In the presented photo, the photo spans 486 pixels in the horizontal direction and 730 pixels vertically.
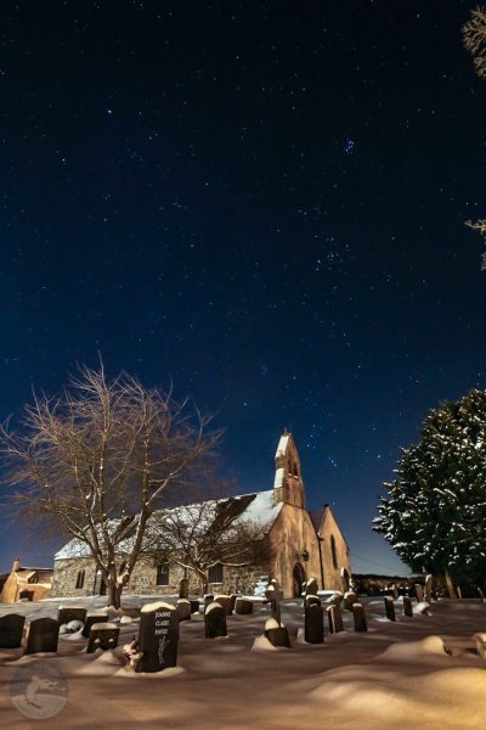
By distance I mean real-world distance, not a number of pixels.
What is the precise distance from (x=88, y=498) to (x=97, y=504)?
0.81 m

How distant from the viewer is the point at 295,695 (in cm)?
430

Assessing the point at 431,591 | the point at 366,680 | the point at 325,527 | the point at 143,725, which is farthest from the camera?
the point at 325,527

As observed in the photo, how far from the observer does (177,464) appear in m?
18.0

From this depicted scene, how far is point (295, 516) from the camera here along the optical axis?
32.2m

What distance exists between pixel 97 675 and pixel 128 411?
11.8 metres

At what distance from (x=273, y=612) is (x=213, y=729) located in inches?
400

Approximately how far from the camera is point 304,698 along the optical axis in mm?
4137

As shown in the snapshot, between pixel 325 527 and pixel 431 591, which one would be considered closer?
pixel 431 591

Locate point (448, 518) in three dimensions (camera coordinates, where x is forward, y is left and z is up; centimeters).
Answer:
(2473, -1186, -885)

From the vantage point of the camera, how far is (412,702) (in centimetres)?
358

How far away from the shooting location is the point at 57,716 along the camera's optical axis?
3869 millimetres

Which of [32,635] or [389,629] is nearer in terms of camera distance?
[32,635]

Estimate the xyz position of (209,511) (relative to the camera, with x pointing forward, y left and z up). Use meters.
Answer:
(27.14, 2.11, -9.25)

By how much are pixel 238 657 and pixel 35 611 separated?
53.5 feet

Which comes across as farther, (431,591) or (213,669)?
(431,591)

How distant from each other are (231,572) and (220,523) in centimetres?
425

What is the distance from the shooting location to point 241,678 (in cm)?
532

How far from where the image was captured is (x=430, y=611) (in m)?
17.4

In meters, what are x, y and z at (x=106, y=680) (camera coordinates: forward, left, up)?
(5.39, 1.72, -3.96)

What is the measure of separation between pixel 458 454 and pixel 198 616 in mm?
18291

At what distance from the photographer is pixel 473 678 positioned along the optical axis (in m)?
4.02

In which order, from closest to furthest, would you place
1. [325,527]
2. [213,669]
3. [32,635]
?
[213,669] → [32,635] → [325,527]
